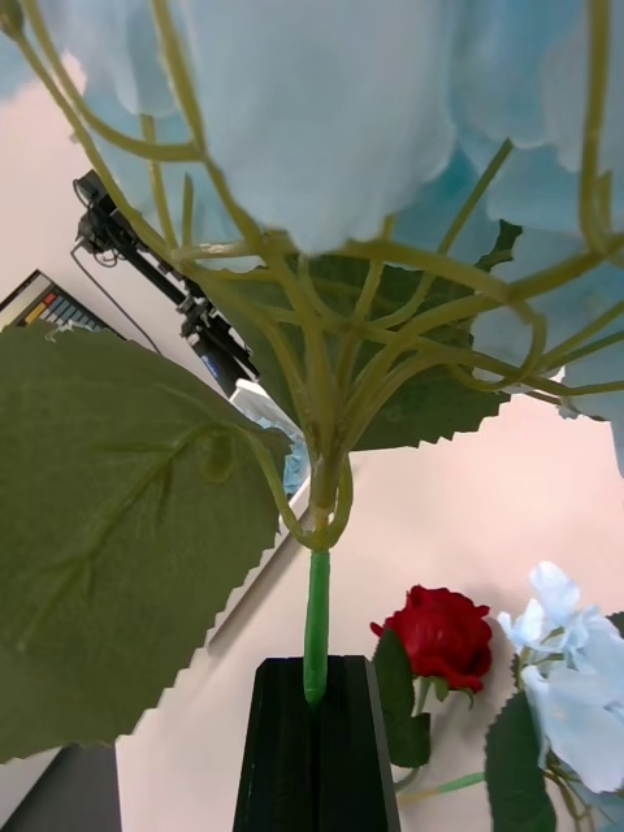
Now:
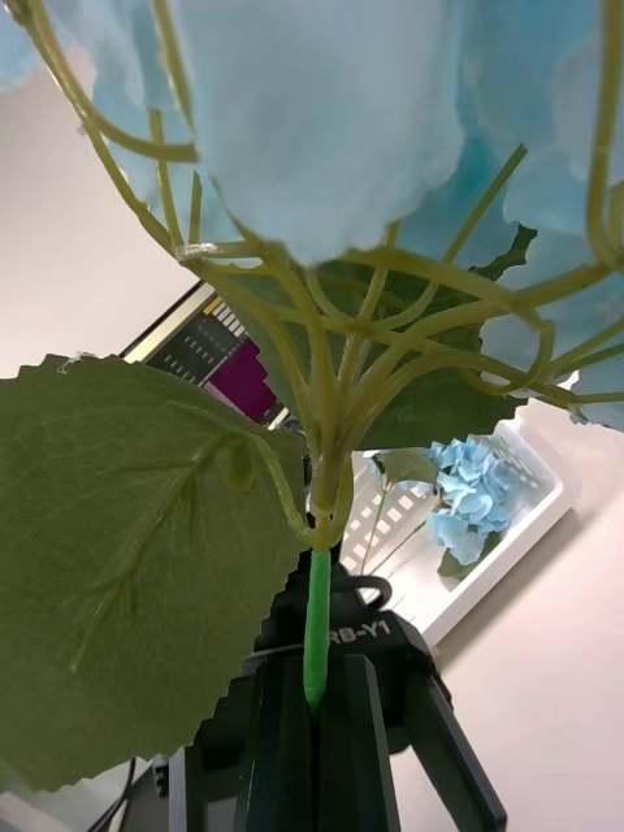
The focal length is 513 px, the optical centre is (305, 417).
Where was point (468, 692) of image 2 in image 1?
[273, 618]
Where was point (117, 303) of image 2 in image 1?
out of view
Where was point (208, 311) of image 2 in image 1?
[31, 319]
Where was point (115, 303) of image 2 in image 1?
out of view
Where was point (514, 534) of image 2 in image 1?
[299, 492]
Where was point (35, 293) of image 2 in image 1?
out of view
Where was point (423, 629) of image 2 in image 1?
hidden
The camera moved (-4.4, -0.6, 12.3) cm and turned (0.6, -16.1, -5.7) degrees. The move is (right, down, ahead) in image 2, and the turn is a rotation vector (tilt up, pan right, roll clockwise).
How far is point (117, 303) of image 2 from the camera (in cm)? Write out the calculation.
In image 1: out of view, so can't triangulate
Depth by eye ≈ 219.4 cm
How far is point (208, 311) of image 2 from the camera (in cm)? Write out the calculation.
In image 1: (31, 319)
Lens distortion: small
Without the rotation = (31, 319) rotated by (-0.6, 16.1, 5.7) degrees = (205, 316)
Shift in y = 316 - 311 = 5 px, too small to triangulate
Depth by eye ≈ 210.2 cm
